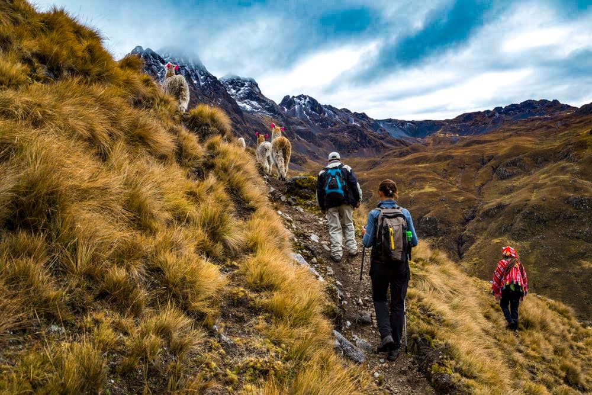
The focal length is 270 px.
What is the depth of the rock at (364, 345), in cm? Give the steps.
Endpoints: (353, 335), (374, 349)
Real span ≈ 41.0 cm
Apparent span = √((374 - 353)² + (349 - 335)²) = 25 px
Distance = focal length · real span / apparent span = 270 · 41.0 / 25 = 442.8 cm
